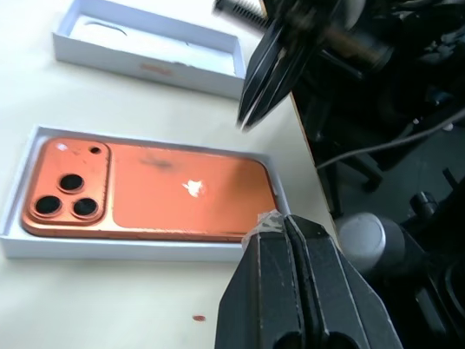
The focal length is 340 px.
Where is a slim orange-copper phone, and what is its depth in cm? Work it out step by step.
Location: (94, 189)
Edges: (30, 186), (274, 196)
Apparent span = √((274 − 30)² + (196 − 186)²) = 244 px
True span ≈ 16.4 cm
Depth = focal length × true span / apparent span = 340 × 16.4 / 244 = 22.9 cm
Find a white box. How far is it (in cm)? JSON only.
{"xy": [103, 34], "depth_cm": 34.7}
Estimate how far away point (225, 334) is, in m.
0.063
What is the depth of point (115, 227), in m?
0.204
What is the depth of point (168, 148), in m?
0.265
